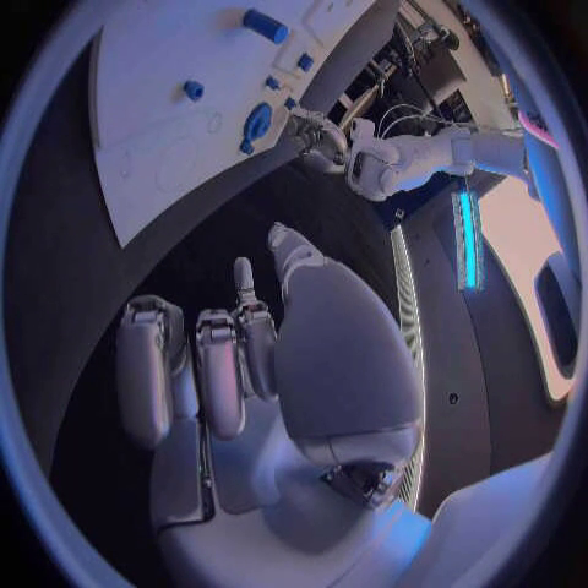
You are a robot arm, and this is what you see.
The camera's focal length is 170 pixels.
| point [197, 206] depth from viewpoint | 26.7cm |
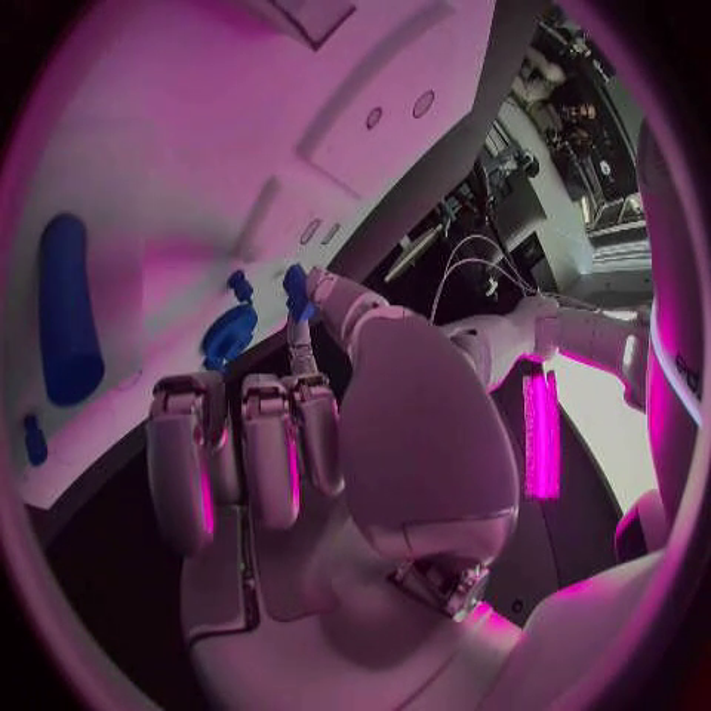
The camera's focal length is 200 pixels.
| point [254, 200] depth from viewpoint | 8.5cm |
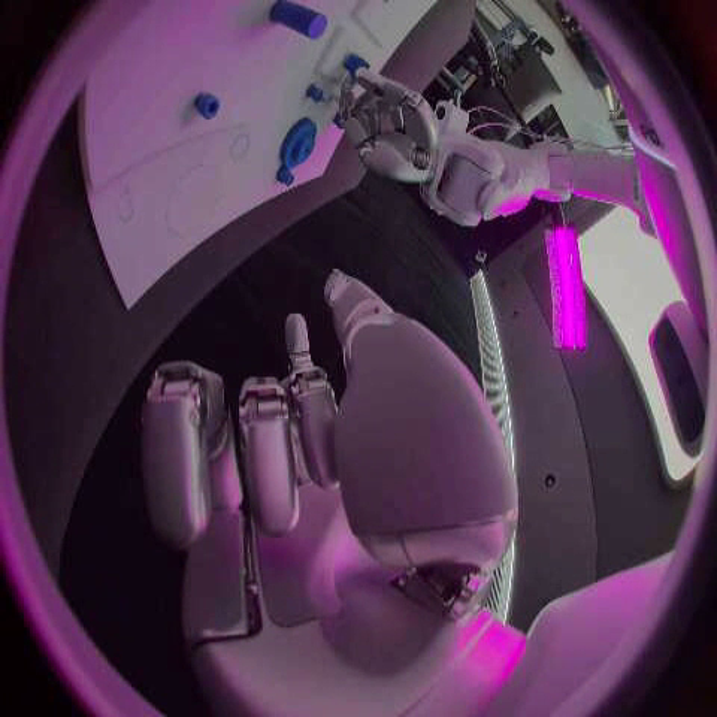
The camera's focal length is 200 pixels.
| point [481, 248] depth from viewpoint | 240.1cm |
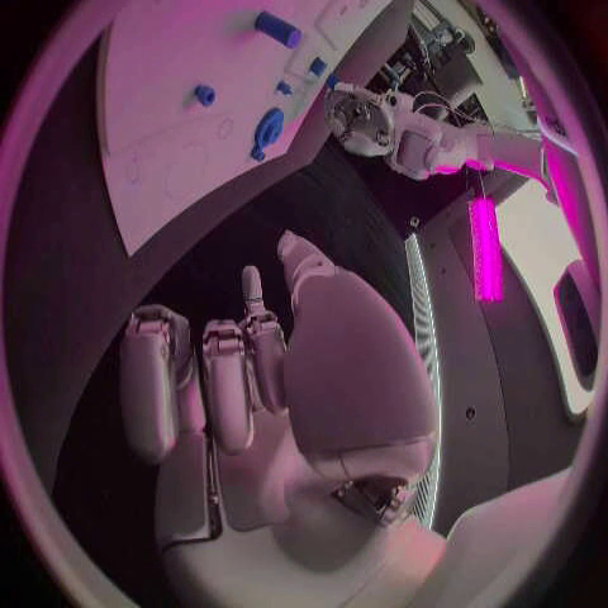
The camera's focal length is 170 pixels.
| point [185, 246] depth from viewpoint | 26.4cm |
